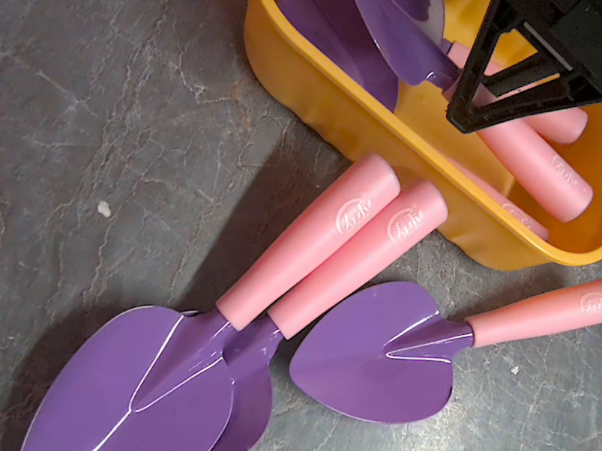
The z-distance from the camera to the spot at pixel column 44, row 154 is 0.25m.
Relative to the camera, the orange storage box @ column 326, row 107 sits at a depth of 0.26m.
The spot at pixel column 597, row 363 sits 0.32m from the camera.
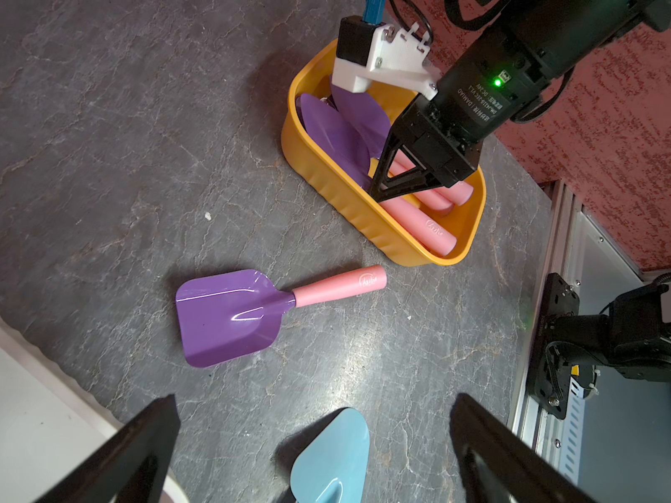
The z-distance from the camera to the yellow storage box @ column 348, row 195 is 0.29m.
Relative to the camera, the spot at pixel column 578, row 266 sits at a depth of 0.55m.
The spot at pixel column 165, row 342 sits 0.22m from the camera.
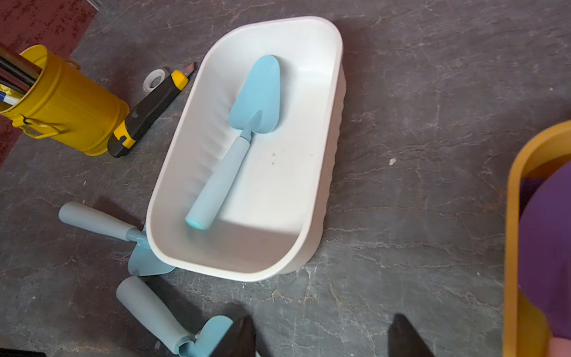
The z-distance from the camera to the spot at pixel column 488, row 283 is 0.21m.
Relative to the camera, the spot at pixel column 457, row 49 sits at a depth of 0.29m.
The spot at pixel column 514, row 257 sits 0.16m from the camera.
